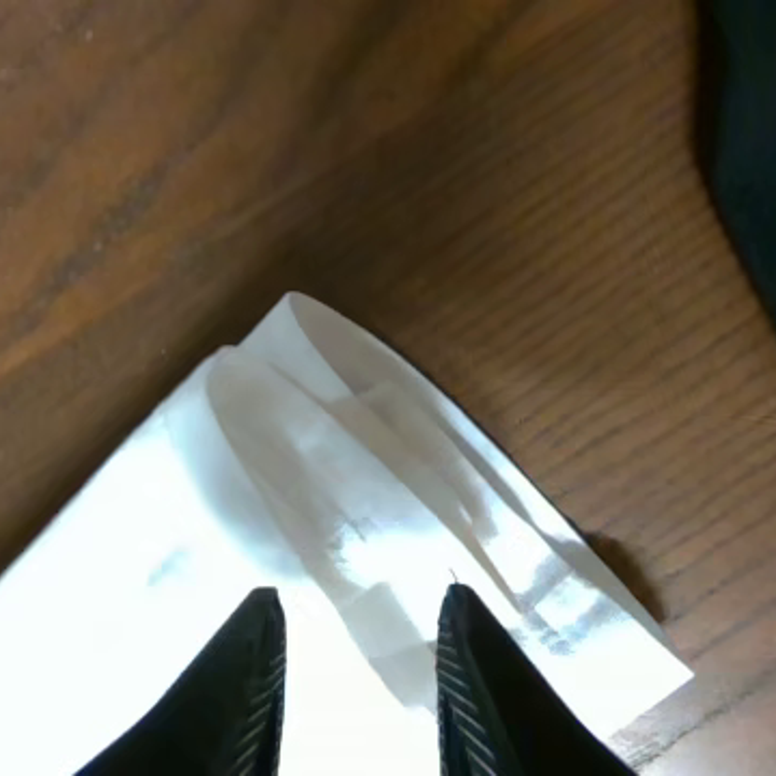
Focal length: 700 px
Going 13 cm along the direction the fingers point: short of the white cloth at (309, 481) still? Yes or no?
no
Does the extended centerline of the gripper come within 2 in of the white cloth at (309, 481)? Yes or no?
yes
